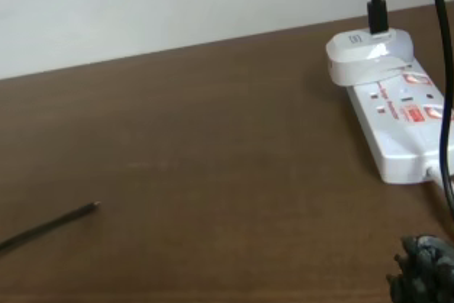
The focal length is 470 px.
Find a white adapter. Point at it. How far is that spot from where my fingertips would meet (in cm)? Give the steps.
Where the fingertips would meet: pixel (177, 270), depth: about 9.5 cm
White adapter: pixel (367, 57), depth: about 39.4 cm
Ahead = object depth - fingertip depth = 39.4 - 9.5 = 29.9 cm
Right of the fingertips: about 15.9 cm
Down from the fingertips: about -6.8 cm
Distance = sqrt(ahead^2 + right^2 + down^2) = sqrt(29.9^2 + 15.9^2 + (-6.8)^2) = 34.5 cm
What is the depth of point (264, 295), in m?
0.282
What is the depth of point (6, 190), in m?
0.442
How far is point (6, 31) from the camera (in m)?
0.650
